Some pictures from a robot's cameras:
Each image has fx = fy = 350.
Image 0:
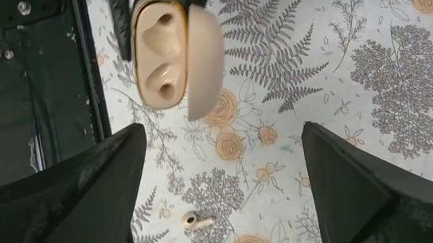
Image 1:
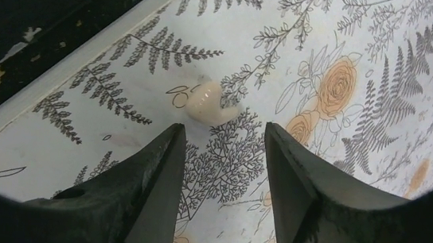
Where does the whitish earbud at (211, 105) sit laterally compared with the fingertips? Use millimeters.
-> 6 mm left
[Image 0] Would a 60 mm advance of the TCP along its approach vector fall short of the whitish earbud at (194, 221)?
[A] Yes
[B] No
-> B
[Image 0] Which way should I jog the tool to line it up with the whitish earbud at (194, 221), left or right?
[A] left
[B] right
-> A
